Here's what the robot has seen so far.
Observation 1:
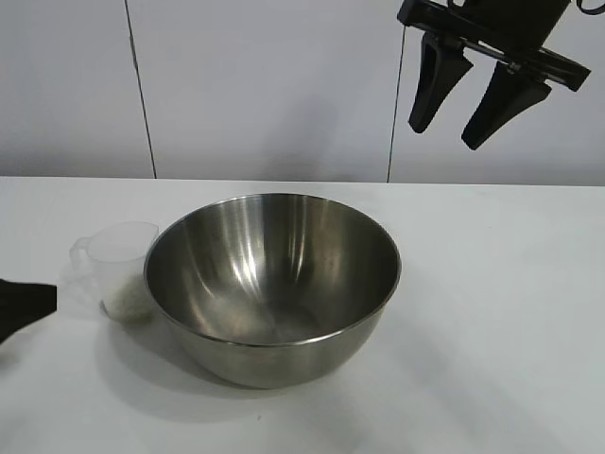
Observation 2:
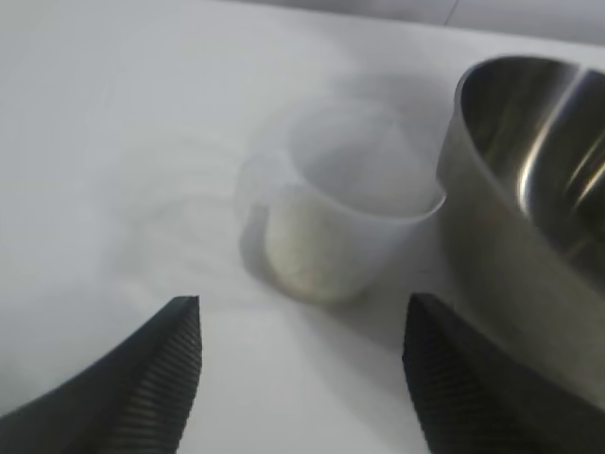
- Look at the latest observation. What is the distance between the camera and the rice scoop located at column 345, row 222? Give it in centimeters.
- 24.6 cm
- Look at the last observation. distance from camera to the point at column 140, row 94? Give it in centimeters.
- 32.1 cm
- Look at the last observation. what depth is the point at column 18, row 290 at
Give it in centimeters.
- 20.9 cm
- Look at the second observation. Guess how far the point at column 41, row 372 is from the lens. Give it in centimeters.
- 18.9 cm
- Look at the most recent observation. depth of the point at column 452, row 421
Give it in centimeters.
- 9.3 cm
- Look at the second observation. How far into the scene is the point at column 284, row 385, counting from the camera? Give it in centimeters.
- 20.9 cm
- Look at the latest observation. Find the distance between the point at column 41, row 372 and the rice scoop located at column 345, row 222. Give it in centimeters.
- 14.5 cm
